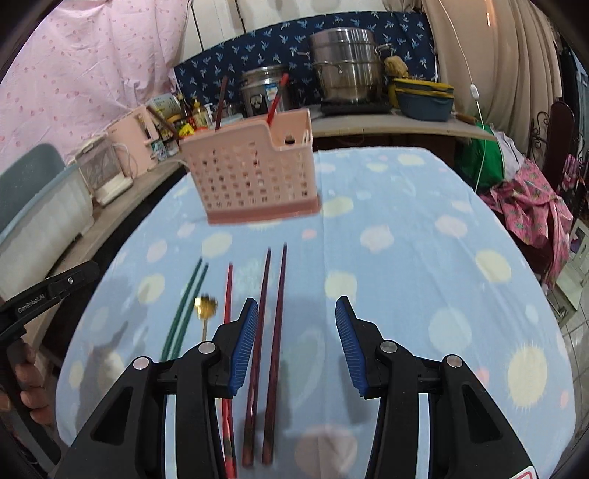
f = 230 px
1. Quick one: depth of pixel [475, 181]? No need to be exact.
About 67 cm.
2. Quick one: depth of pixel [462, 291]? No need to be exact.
About 19 cm.
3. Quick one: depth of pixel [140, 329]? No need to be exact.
About 22 cm.
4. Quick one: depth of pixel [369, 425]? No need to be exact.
About 13 cm.
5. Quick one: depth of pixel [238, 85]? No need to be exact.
About 102 cm.
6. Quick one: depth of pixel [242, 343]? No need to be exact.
About 9 cm.
